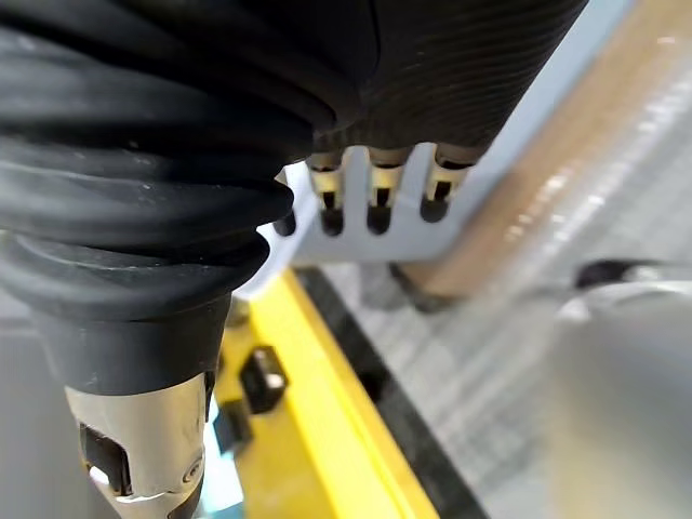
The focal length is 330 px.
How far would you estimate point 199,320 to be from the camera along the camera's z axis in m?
0.068

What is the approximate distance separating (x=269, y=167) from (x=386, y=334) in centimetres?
70.1

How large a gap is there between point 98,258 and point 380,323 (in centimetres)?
71.7

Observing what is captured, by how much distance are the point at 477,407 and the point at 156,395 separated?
2.077ft

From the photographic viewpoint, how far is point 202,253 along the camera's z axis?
6.1 centimetres

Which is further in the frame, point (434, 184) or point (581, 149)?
point (581, 149)

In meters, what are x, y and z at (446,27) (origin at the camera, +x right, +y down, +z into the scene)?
(0.020, -0.046, 0.061)

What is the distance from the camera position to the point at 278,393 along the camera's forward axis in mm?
686

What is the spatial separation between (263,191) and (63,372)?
2.09 inches

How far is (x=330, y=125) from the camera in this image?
70 millimetres

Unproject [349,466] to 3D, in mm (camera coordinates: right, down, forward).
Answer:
(19, 330, 557)

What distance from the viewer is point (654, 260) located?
0.429 m

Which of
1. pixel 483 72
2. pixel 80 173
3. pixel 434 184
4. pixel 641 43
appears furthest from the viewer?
pixel 641 43

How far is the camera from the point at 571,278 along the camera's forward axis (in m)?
0.497

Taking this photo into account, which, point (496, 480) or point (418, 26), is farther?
point (496, 480)

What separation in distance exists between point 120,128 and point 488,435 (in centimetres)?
67.6

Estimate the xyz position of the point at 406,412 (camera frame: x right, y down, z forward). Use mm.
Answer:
(142, 294, 688)

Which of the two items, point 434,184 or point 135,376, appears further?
point 434,184

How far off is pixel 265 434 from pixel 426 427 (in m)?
0.344

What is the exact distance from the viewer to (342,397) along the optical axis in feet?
2.016

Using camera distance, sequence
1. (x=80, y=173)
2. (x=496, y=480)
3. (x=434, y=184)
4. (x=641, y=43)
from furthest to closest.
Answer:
(x=496, y=480), (x=641, y=43), (x=434, y=184), (x=80, y=173)

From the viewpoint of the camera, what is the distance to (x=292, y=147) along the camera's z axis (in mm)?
64

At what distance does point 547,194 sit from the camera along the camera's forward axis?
515mm
